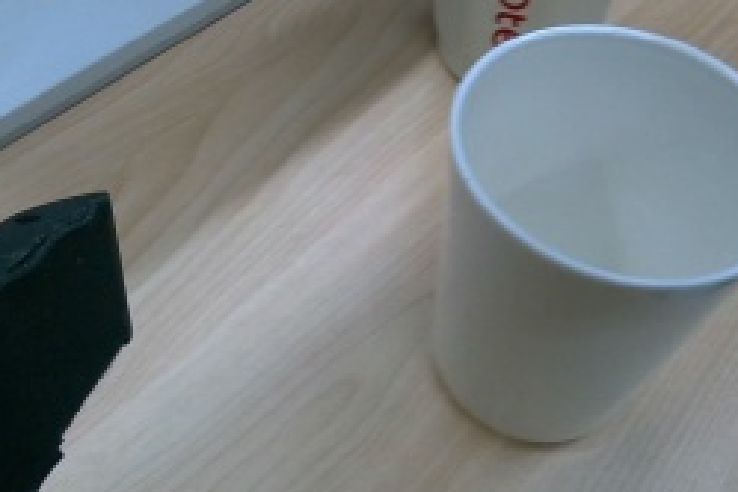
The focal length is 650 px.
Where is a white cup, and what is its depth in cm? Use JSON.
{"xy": [629, 170], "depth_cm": 18.1}
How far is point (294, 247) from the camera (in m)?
0.239
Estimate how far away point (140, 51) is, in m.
0.288
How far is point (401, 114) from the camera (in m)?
0.281
